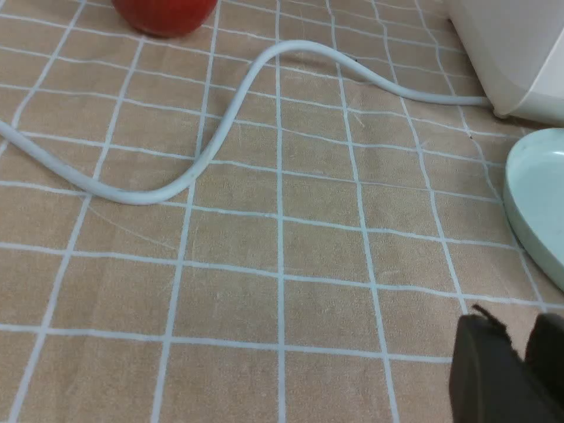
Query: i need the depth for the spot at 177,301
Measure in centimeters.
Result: Around 23.0 centimeters.
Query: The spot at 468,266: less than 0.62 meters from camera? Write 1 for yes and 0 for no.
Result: 1
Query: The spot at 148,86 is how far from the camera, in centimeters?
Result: Estimated at 32.9 centimeters.
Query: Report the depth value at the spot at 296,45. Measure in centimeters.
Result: Its depth is about 38.9 centimeters.
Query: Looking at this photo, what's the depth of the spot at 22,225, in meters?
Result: 0.235 meters from the camera.
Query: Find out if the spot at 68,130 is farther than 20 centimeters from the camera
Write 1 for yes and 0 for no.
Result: 1
